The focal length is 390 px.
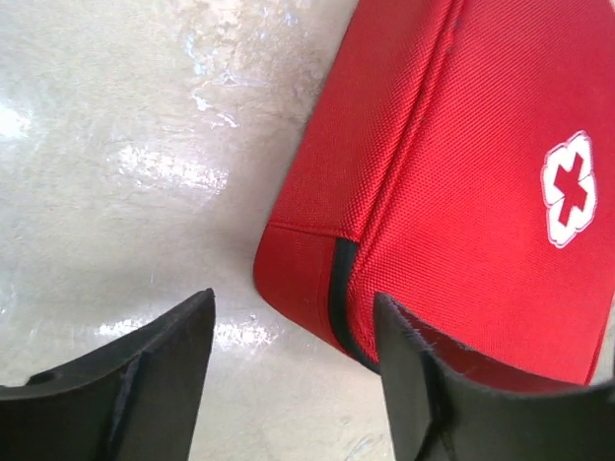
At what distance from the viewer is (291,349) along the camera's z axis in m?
0.249

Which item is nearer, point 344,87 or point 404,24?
point 404,24

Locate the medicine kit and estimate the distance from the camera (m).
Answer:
(465, 172), 0.169 m

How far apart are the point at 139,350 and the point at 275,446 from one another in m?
0.199

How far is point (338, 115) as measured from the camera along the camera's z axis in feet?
0.657

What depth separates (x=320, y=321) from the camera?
0.540 ft

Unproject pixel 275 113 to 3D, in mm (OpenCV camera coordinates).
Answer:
(-19, -69, 229)

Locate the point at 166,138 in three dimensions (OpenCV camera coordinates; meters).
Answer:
(-0.073, -0.047, 0.199)

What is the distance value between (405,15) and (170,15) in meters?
0.117

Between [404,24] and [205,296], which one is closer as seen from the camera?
[205,296]

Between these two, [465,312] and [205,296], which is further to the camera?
[465,312]

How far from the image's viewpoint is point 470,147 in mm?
169

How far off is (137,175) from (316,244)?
0.323 feet

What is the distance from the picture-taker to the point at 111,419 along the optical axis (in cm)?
7.1

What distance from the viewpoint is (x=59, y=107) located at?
0.174m

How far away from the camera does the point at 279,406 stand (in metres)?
0.248

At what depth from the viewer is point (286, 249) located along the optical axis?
0.634 ft

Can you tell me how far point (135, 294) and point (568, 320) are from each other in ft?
0.814
